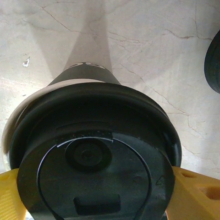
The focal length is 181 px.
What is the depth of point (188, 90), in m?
0.20
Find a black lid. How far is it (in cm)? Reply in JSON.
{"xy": [94, 142], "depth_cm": 7.0}
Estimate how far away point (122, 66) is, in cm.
18.5
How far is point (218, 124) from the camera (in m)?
0.22
